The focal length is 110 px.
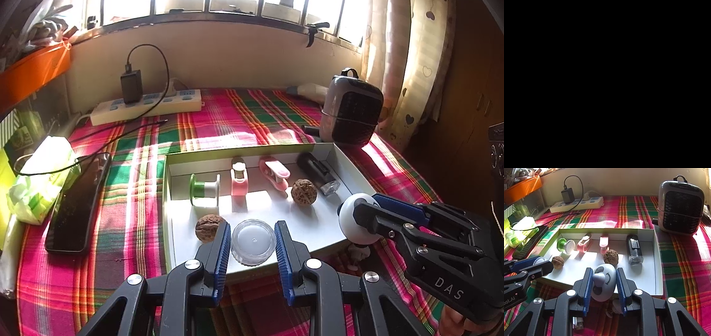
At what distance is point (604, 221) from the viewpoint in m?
0.333

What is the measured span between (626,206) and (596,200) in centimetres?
12.4

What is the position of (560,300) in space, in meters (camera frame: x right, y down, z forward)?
(-0.033, 0.036, 0.071)

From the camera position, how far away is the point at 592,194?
47.4 centimetres

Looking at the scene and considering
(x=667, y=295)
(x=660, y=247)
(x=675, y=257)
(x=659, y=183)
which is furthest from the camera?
(x=659, y=183)

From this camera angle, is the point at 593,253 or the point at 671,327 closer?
the point at 671,327

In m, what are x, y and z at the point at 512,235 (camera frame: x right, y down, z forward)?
(-0.338, -0.050, 0.290)

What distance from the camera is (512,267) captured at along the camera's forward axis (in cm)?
12.1

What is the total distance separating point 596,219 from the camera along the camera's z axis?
348 millimetres

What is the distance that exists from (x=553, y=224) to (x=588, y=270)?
0.342 m

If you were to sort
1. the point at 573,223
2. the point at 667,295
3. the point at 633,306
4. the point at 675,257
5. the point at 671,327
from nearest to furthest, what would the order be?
the point at 671,327, the point at 633,306, the point at 667,295, the point at 675,257, the point at 573,223

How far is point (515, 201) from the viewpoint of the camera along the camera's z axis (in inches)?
13.70

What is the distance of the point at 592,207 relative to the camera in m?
0.415

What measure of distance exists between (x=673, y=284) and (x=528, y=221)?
1.585 ft

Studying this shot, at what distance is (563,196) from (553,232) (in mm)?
197

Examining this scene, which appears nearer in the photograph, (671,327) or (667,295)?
(671,327)

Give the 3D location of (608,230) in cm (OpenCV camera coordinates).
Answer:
(0.2, -4.9, 24.8)

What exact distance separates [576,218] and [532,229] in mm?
178

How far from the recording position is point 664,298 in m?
0.155

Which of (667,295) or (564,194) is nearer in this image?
(667,295)

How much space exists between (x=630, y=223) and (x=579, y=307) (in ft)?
0.925

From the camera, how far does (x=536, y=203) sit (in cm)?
48.0

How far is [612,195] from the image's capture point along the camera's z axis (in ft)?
1.643
